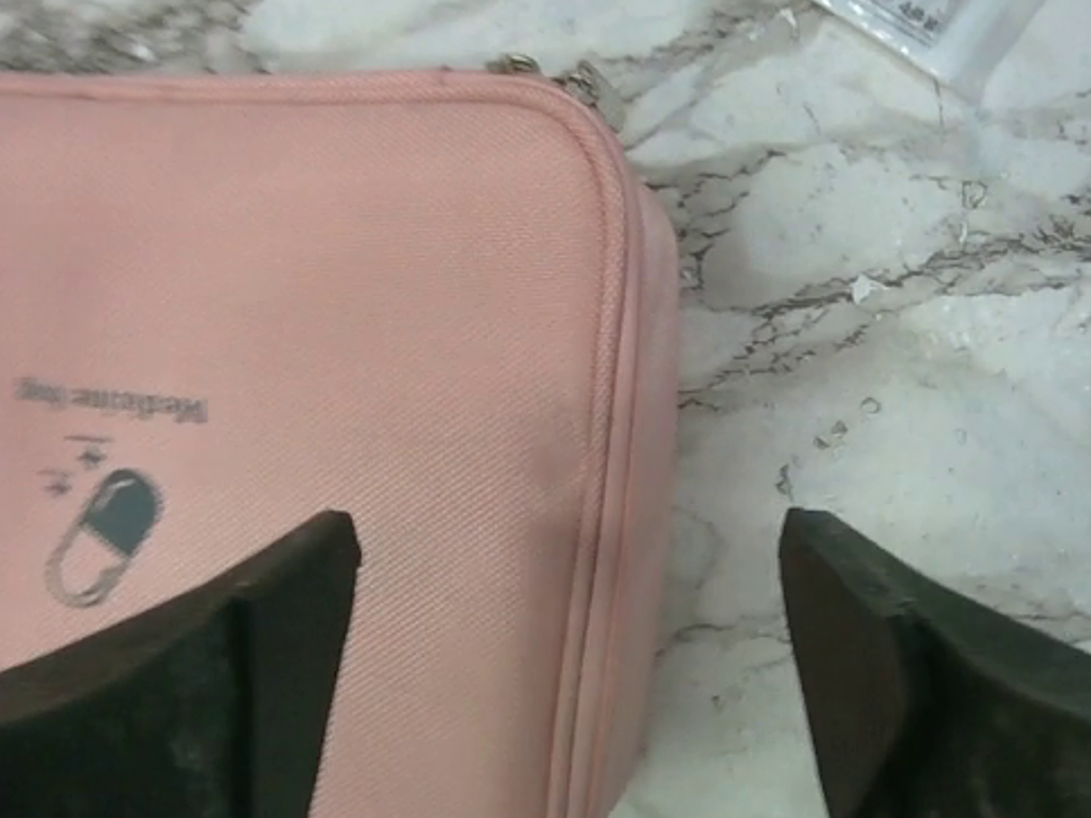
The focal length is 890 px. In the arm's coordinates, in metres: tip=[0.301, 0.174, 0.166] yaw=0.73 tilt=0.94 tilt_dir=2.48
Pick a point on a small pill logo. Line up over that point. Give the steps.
Small pill logo: at (116, 520)
Where the gripper would land: (639, 504)
Error right in the picture ≈ -0.128 m
Error up in the picture ≈ -0.004 m
Picture right, in the arm's axes = (cos(yaw), sin(yaw)) = (cos(0.73), sin(0.73)) = (0.745, 0.667)
Picture up, in the arm's axes = (-sin(yaw), cos(yaw)) = (-0.667, 0.745)
Move = error right × picture right + error up × picture up = -0.128 × (0.745, 0.667) + (-0.004) × (-0.667, 0.745) = (-0.093, -0.088) m
Goal = tip + move = (0.301, 0.174) + (-0.093, -0.088) = (0.208, 0.086) m
Distance to move = √((-0.093)² + (-0.088)²) = 0.128 m
Lined up already (within 0.02 m)? 0.128 ≥ 0.02, so no
